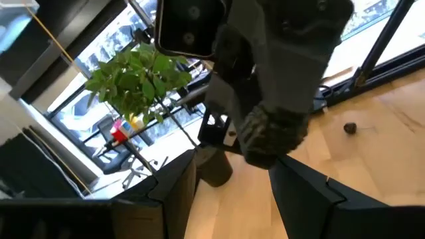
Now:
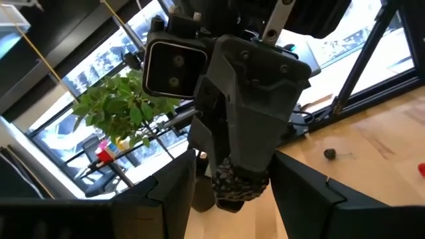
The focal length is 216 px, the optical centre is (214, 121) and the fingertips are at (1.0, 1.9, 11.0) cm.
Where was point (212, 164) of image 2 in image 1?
[238, 119]
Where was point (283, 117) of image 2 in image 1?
[322, 60]
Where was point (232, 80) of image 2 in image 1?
[260, 19]
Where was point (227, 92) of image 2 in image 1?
[253, 37]
